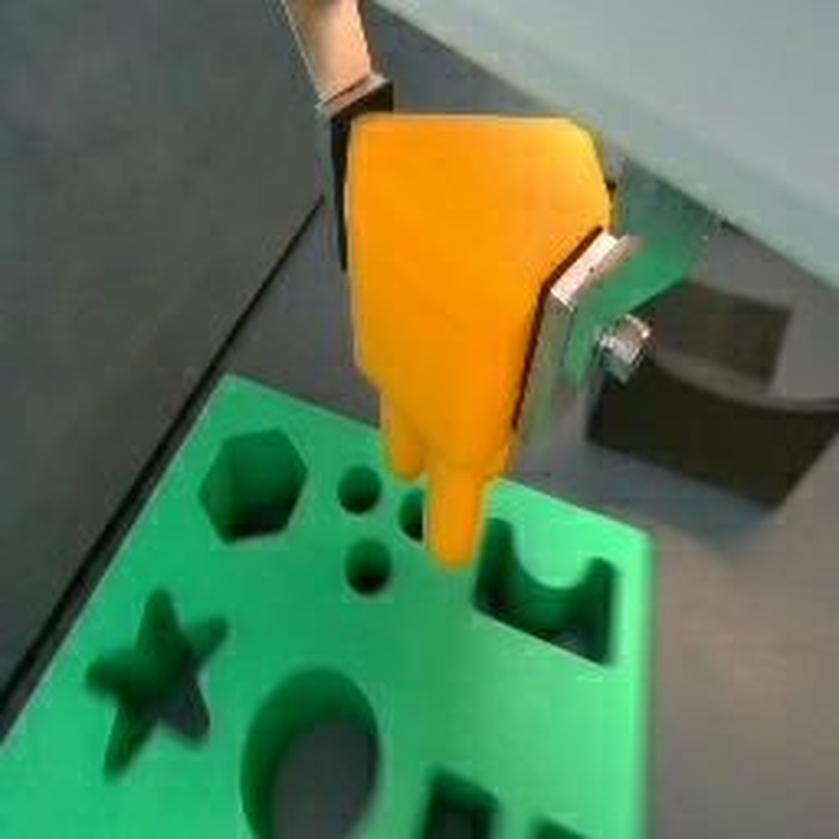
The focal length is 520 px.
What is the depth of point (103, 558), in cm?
28.5
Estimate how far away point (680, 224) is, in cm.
8.7
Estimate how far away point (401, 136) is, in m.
0.13
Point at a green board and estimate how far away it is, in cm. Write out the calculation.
Location: (276, 581)
Edges: (86, 607), (647, 607)
Apparent size = 647 − 86 = 561 px
Actual size ≈ 24.4 cm
Depth = focal length × actual size ÷ apparent size = 520 × 24.4 ÷ 561 = 22.6 cm
